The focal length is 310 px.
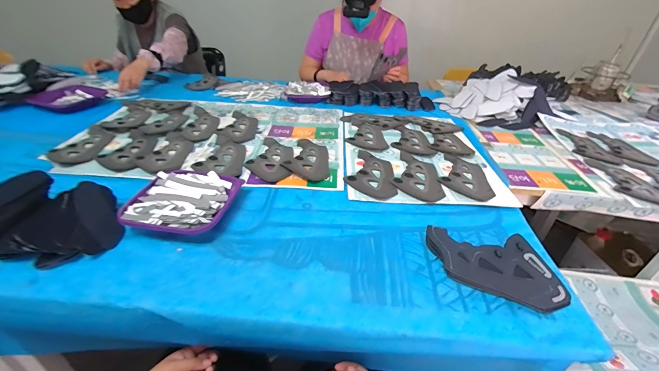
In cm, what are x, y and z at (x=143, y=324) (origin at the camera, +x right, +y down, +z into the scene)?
(-27.5, 20.5, 45.8)

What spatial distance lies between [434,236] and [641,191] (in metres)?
0.63

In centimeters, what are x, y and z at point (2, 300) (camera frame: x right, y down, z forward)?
(-47.9, 16.9, 45.6)

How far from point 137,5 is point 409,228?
1469 millimetres

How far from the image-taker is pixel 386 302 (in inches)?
18.78

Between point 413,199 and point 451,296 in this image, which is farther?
point 413,199

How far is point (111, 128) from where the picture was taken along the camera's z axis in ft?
2.85

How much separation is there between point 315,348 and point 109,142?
775mm

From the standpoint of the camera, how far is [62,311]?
46.1 cm

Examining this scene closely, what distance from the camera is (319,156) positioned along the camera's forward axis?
0.84m

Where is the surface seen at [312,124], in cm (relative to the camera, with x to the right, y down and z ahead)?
(-5.5, -20.2, 102.9)

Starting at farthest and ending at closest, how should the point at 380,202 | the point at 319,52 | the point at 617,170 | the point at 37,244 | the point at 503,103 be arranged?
the point at 319,52
the point at 503,103
the point at 617,170
the point at 380,202
the point at 37,244

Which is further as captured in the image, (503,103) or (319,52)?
(319,52)

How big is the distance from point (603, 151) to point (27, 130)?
5.425 ft

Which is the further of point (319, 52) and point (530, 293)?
point (319, 52)

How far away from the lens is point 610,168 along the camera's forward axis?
0.88 m

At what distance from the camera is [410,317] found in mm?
458

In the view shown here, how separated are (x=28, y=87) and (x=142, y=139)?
0.46 m

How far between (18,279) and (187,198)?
0.865 feet

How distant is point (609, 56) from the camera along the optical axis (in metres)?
1.52

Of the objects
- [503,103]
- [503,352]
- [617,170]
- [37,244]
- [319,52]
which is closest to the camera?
[503,352]

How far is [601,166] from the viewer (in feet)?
2.92

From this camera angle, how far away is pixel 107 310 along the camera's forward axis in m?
0.45
